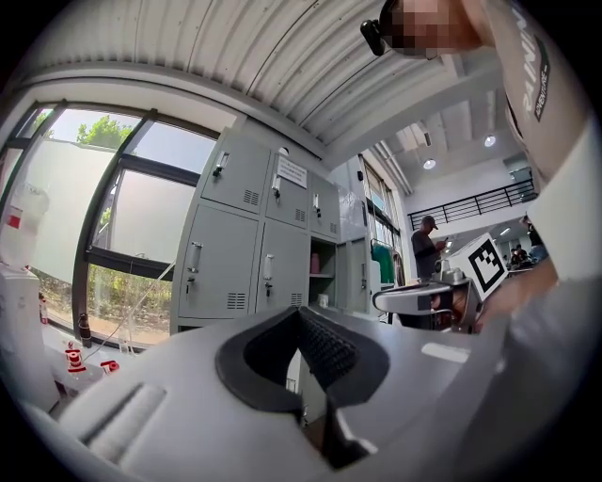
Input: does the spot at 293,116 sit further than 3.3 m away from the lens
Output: No
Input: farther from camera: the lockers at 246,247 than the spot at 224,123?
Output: No
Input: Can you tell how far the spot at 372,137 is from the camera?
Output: It's roughly 1.37 m from the lens.
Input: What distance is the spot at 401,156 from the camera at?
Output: It's about 4.52 m away.
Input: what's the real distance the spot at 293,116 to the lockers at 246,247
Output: It comes to 1.79 m.
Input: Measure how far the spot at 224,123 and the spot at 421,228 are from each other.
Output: Estimated: 2.88 m.
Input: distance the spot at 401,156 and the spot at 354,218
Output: Roughly 5.81 m in a straight line.
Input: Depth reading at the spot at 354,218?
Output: I'd say 1.25 m.
